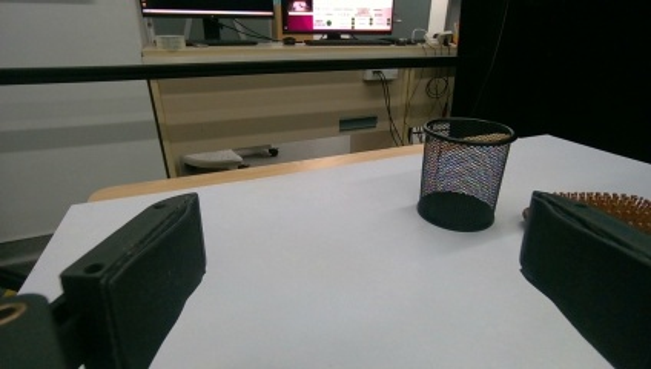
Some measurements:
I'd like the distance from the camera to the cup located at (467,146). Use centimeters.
Seen from the camera, the cup located at (467,146) lies at a depth of 30 centimeters.
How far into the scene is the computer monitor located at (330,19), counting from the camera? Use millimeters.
From the viewpoint of this photo, the computer monitor located at (330,19) is 1724 millimeters away.
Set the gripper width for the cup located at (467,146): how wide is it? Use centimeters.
The true width of the cup located at (467,146) is 8 centimeters.
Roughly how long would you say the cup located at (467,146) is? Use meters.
Taking its longest dimension, the cup located at (467,146) measures about 0.12 meters.
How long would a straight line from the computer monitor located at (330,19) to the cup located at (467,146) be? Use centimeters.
The computer monitor located at (330,19) and the cup located at (467,146) are 164 centimeters apart.
